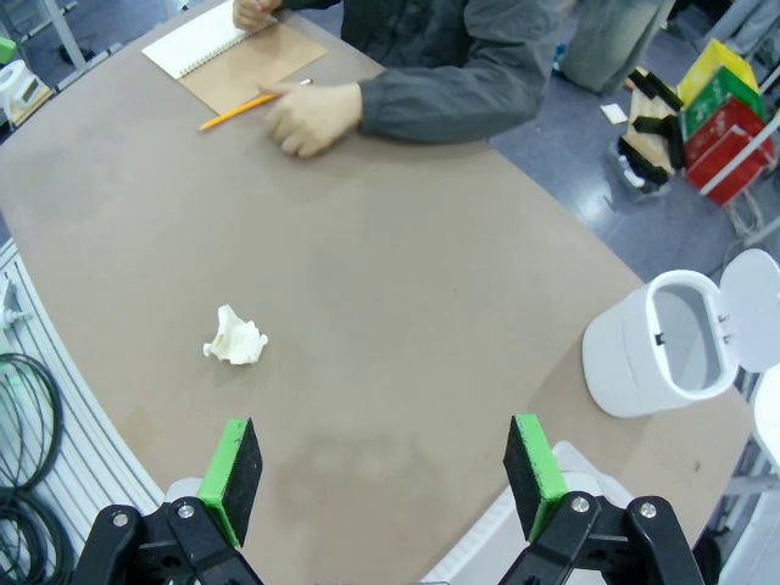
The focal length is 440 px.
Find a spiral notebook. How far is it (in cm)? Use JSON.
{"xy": [221, 61], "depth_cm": 60.1}
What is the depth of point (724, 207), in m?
1.752
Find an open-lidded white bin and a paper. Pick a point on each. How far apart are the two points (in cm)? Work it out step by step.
Open-lidded white bin: at (673, 344), depth ≈ 44.8 cm
Paper: at (239, 341), depth ≈ 45.1 cm
Offset in the image plane ≈ 49.4 cm
Depth offset = 45.1 - 44.8 = 0.3 cm
Straight-line distance = √(offset in the image plane² + depth offset²) = √(49.4² + 0.3²) = 49.4 cm
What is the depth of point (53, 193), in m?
0.500
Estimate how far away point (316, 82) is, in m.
0.596
